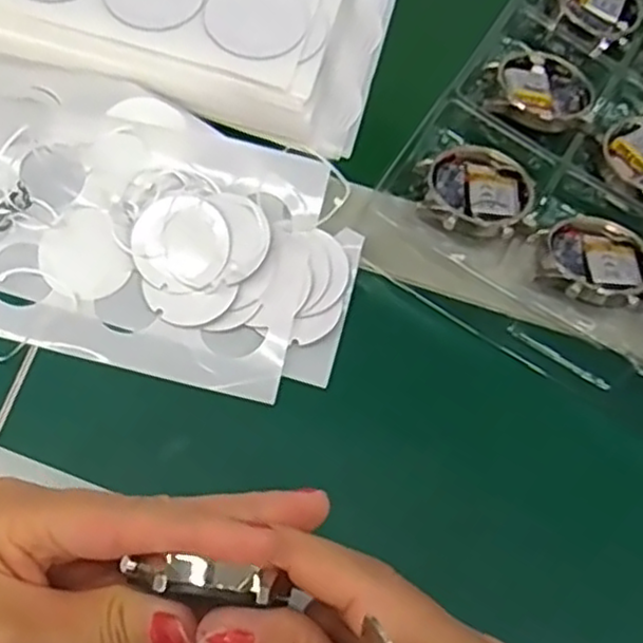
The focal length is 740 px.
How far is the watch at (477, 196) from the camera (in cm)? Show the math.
Opposite edges: (421, 201), (534, 201)
Real span ≈ 4.9 cm
Span in the image = 534 - 421 = 113 px
Depth = focal length · real span / span in the image = 740 · 4.9 / 113 = 32.1 cm
